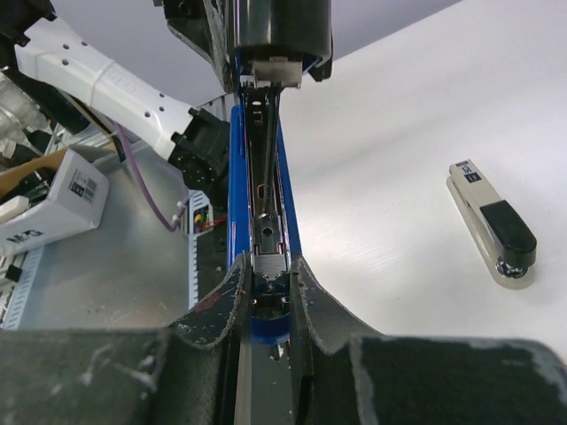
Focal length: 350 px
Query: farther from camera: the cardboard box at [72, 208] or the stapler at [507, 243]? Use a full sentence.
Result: Of the cardboard box at [72, 208] and the stapler at [507, 243], the one sitting further away is the cardboard box.
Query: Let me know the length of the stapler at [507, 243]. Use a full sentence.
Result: The physical length of the stapler at [507, 243] comes to roughly 14.8cm.
